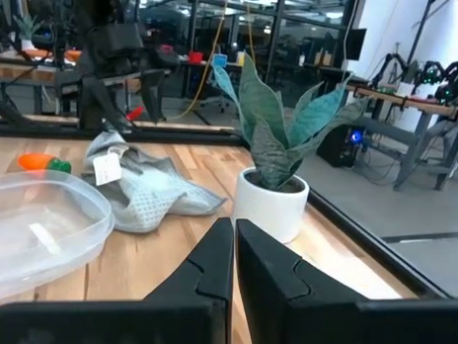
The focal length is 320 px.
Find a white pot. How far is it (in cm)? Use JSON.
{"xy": [272, 208], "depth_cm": 41.4}
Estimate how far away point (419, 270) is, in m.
0.40
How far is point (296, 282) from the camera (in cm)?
6.4
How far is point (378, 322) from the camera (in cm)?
3.6
